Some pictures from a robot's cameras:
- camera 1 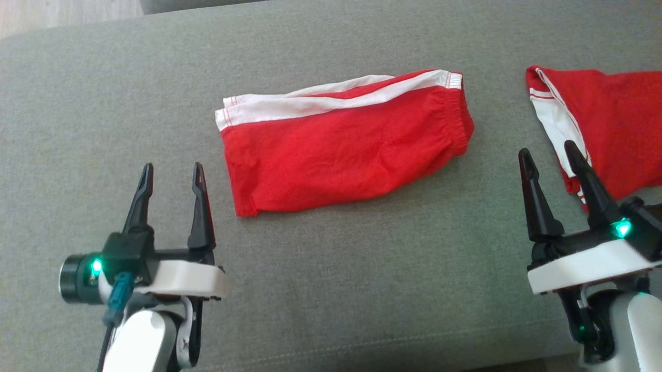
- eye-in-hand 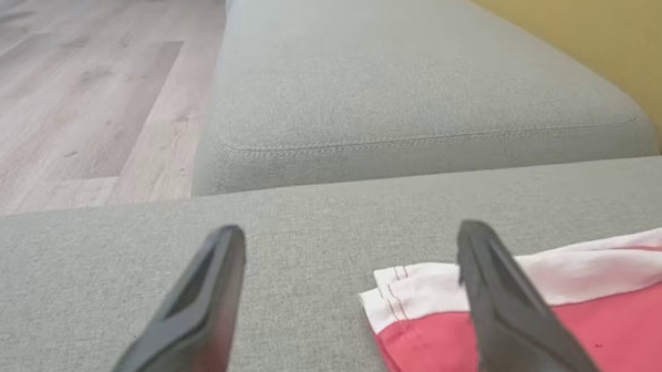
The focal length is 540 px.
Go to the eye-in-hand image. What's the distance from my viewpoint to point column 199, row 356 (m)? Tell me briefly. It's about 0.076 meters away.
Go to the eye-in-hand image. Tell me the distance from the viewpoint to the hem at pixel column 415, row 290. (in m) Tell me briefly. I'd say 0.272 meters.
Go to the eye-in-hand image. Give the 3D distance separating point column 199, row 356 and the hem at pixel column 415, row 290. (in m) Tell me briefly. That's roughly 0.207 meters.
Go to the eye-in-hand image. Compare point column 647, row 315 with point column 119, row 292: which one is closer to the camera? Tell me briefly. Point column 647, row 315 is in front.
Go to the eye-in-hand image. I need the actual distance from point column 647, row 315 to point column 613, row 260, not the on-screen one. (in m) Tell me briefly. Around 0.031 meters, point to point.
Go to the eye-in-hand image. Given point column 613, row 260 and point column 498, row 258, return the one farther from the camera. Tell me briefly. Point column 613, row 260 is farther.
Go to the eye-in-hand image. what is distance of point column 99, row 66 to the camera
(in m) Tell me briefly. Depth: 2.029 meters.
